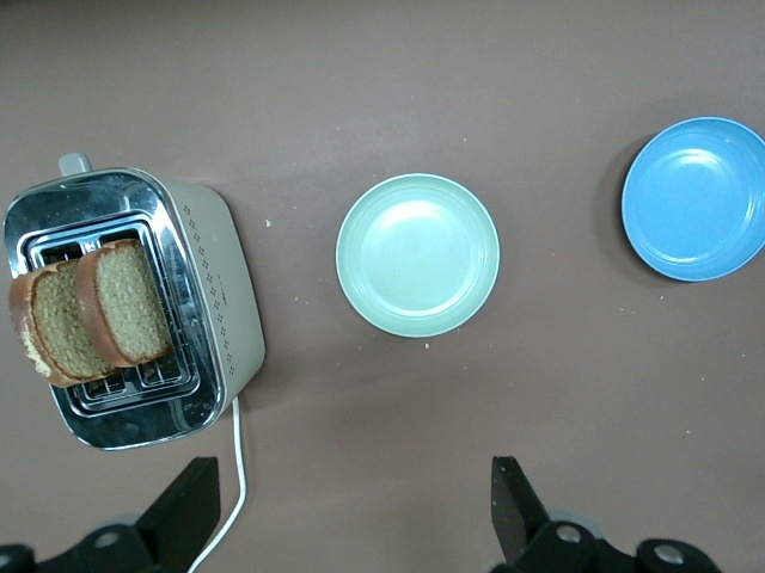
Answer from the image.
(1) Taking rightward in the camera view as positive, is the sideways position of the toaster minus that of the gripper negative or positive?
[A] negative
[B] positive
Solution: A
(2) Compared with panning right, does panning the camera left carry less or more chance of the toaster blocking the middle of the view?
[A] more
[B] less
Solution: A
